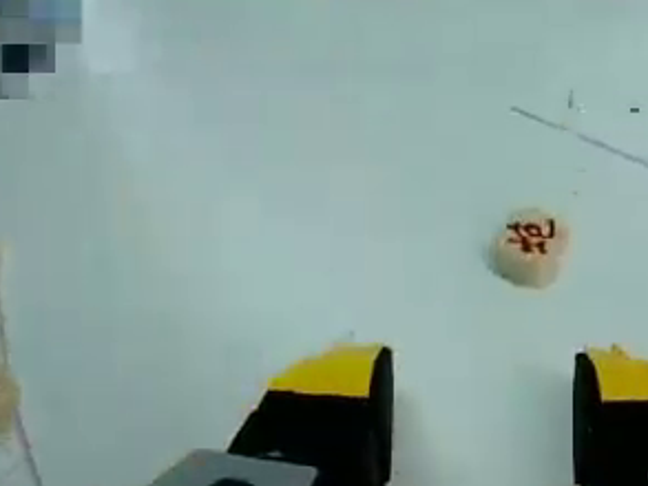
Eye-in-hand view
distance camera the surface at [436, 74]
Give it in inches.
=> approximately 10.4 inches
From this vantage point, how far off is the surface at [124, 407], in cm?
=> approximately 14.9 centimetres
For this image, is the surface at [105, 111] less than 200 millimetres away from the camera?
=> nope
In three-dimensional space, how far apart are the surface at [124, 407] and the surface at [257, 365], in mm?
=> approximately 54 millimetres
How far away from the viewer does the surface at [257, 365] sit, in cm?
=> approximately 15.2 centimetres
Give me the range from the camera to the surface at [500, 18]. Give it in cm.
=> approximately 31.4 centimetres
